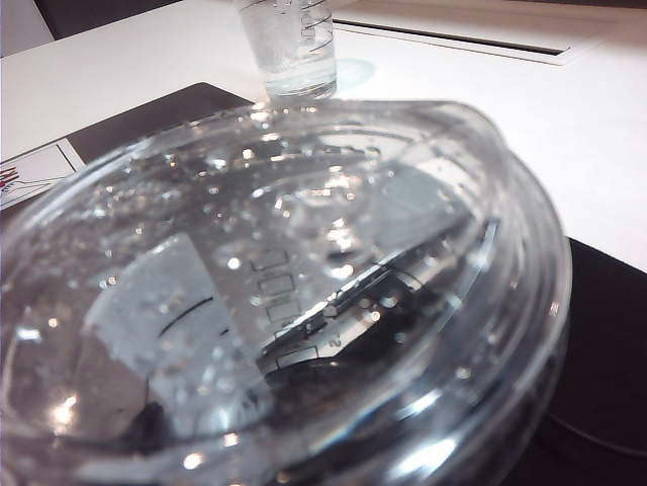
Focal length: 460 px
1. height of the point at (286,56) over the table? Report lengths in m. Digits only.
0.043
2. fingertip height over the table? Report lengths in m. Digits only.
0.064
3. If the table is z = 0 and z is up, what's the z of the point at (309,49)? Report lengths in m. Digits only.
0.044
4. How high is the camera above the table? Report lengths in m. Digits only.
0.149
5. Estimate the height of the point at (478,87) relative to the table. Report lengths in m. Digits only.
0.000
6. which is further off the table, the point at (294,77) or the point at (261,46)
point at (261,46)
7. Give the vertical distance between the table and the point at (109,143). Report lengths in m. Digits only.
0.019
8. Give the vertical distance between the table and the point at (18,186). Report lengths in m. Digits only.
0.019
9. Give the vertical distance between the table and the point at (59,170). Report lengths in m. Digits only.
0.019
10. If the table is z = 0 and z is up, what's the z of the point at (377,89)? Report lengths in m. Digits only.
0.000
